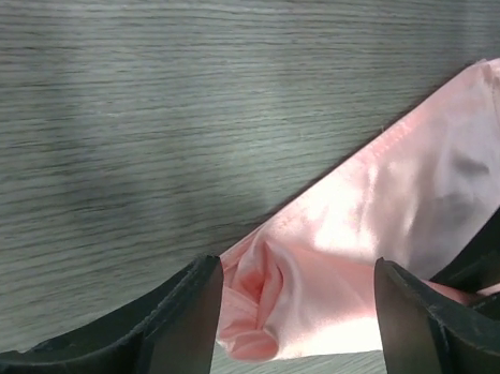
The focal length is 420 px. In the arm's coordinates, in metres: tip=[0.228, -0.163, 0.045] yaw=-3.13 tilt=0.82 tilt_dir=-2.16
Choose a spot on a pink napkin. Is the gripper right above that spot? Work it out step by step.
Pink napkin: at (407, 203)
Going straight down, the gripper lands at: (259, 245)
Error right in the picture ≈ 0.083 m
Error up in the picture ≈ 0.009 m
Picture right, in the arm's axes = (cos(yaw), sin(yaw)) = (cos(-3.13), sin(-3.13)) = (-1.000, -0.012)
Picture up, in the arm's axes = (-sin(yaw), cos(yaw)) = (0.012, -1.000)
Move = error right · picture right + error up · picture up = 0.083 · (-1.000, -0.012) + 0.009 · (0.012, -1.000) = (-0.083, -0.010) m
Target = tip + move = (0.228, -0.163) + (-0.083, -0.010) = (0.145, -0.173) m
Length of the move = √((-0.083)² + (-0.010)²) = 0.084 m
Lined up (within 0.02 m)? 0.084 ≥ 0.02, so no
